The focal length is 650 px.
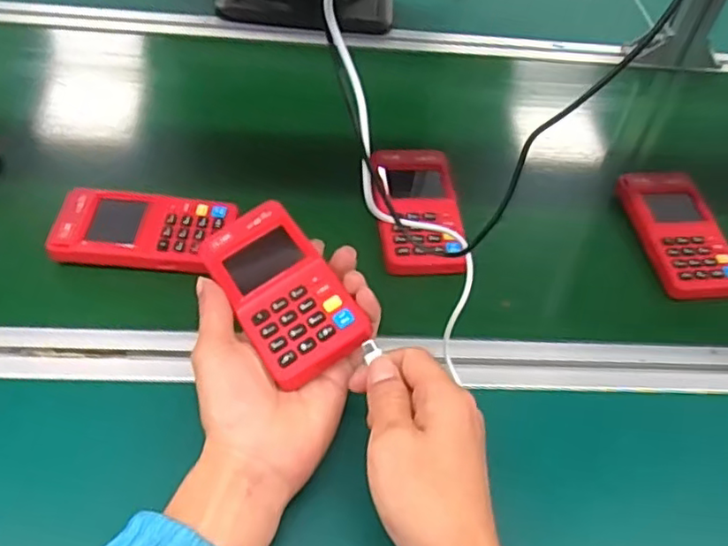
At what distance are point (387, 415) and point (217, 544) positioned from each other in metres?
0.112

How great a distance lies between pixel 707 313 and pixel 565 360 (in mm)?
514

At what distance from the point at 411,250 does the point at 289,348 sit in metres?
0.158

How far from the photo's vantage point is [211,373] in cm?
38.6

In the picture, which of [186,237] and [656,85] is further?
[656,85]

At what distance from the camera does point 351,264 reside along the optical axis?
43.0cm

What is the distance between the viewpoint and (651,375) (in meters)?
0.484

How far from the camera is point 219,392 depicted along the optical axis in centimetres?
38.0

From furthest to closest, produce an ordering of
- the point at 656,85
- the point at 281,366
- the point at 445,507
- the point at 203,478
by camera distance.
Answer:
the point at 656,85, the point at 281,366, the point at 203,478, the point at 445,507

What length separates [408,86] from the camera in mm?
856

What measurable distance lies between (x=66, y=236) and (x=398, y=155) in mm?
285

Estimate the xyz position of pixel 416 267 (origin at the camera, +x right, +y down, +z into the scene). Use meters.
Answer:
(0.043, -0.005, 0.523)

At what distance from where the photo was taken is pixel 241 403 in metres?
0.380

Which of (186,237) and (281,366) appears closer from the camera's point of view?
(281,366)

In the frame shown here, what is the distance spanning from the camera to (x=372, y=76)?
849 mm

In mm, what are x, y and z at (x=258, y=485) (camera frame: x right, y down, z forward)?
(-59, 119, 365)

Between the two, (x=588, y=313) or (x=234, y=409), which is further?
(x=588, y=313)

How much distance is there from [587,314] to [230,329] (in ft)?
2.381

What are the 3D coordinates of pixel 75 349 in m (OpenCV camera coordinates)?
(-0.208, 0.055, 0.473)

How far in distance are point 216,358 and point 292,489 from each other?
0.090 metres

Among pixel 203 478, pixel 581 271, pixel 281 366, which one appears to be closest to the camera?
pixel 203 478

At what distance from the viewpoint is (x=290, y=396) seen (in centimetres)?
39.9

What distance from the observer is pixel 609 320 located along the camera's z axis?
96.9 cm
